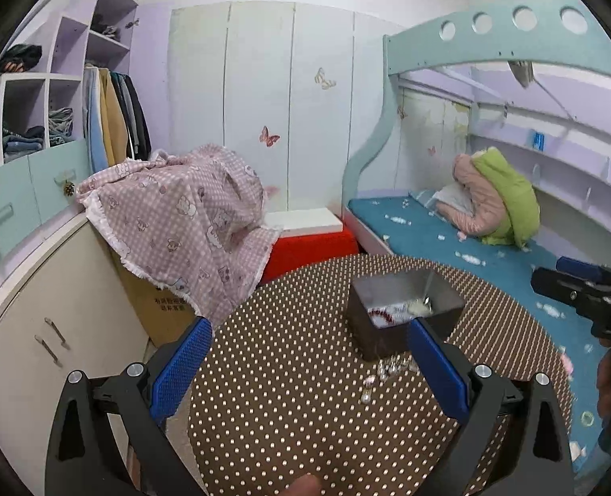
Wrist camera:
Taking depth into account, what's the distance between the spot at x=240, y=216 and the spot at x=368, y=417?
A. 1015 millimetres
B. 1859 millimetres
A
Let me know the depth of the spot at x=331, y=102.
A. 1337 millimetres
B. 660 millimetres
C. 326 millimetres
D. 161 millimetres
A
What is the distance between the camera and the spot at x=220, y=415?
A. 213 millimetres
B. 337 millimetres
A
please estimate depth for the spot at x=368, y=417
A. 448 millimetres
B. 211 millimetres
B
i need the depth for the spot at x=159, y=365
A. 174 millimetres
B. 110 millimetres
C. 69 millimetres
C
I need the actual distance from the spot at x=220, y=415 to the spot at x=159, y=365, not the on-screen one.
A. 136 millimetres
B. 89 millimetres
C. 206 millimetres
C
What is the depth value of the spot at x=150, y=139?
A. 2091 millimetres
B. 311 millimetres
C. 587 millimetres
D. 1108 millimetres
D
